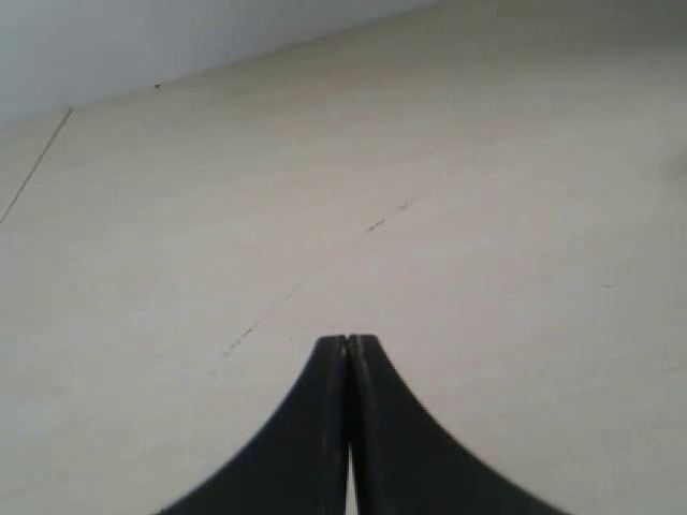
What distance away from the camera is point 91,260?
16.91 inches

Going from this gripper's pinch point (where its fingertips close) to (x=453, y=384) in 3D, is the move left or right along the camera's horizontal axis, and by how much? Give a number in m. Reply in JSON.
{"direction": "right", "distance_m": 0.056}

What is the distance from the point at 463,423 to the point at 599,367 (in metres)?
0.072

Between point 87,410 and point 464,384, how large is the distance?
0.731 feet

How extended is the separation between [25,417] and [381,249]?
0.246 m

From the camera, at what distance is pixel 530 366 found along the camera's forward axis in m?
0.270

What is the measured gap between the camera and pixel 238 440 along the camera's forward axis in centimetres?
28.1

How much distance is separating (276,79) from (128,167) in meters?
0.184

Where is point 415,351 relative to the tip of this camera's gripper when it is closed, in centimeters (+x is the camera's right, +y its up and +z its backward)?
(4.0, -3.3, -17.3)

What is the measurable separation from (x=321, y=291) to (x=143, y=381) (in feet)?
0.400

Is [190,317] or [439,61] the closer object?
[190,317]

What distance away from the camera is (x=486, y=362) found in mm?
278

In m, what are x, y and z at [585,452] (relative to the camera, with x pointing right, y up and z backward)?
(0.107, -0.096, -0.235)

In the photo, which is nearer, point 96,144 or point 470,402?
point 470,402

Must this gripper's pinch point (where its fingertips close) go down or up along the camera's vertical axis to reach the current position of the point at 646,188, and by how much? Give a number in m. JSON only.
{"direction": "up", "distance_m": 0.061}

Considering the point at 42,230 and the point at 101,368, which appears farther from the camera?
the point at 42,230

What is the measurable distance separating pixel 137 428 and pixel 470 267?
0.216 metres

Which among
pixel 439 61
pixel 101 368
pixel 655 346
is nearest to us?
pixel 655 346

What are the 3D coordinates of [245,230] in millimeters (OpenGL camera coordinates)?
(-74, 3, -408)

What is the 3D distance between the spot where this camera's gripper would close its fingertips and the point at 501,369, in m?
0.178

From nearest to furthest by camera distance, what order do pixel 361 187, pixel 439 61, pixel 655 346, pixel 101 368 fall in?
1. pixel 655 346
2. pixel 101 368
3. pixel 361 187
4. pixel 439 61

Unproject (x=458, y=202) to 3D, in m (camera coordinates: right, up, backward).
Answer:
(0.082, 0.022, -0.371)

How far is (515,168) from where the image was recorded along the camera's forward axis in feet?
1.251

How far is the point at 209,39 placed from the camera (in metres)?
0.618

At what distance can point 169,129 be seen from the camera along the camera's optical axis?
1.849 ft

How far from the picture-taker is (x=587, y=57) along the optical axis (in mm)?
463

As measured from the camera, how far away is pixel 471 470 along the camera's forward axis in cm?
6.7
